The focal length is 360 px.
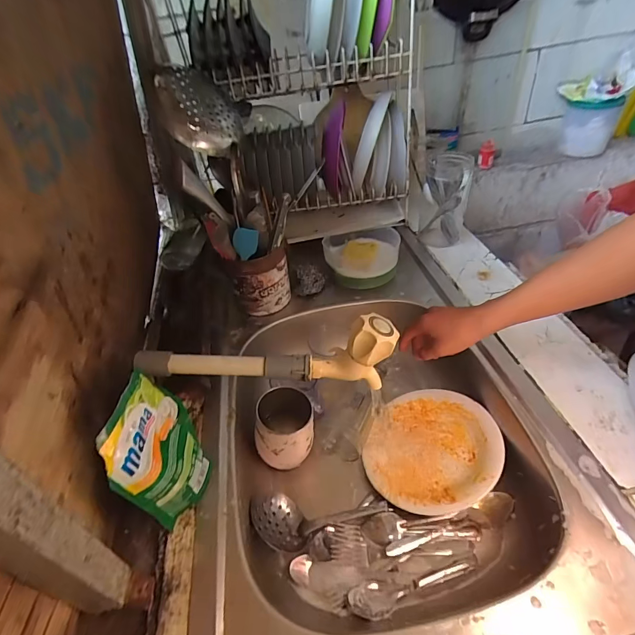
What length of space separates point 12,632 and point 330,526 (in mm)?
331

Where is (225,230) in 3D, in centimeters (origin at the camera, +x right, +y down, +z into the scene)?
(-14.6, -13.7, 57.5)

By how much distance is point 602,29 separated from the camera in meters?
1.029

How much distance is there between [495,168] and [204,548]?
48.11 inches

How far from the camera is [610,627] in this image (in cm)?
31.6

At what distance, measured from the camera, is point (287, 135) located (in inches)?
30.67

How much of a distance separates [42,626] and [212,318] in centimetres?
45.6

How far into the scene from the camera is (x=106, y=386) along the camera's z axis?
428 mm

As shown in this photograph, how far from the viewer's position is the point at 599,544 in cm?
36.3

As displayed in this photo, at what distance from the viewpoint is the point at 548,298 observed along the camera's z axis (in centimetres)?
43.3

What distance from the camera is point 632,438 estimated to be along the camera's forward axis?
1.459 feet

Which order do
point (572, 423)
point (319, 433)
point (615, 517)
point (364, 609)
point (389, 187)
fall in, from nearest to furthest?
point (615, 517)
point (364, 609)
point (572, 423)
point (319, 433)
point (389, 187)

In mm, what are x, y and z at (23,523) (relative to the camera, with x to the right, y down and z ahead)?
(-171, 120, 211)

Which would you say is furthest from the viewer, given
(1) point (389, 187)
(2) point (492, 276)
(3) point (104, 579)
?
(1) point (389, 187)

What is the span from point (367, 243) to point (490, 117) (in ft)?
2.394

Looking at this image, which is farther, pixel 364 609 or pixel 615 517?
pixel 364 609

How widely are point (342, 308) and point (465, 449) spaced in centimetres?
31.5

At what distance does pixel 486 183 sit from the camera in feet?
3.694

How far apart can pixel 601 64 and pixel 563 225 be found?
1.680ft

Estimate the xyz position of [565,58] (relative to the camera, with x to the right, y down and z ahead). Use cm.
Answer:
(72.3, -75.5, 105.9)

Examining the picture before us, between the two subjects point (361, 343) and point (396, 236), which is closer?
point (361, 343)

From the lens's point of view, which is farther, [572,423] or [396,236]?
[396,236]

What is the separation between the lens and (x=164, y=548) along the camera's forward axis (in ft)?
1.298
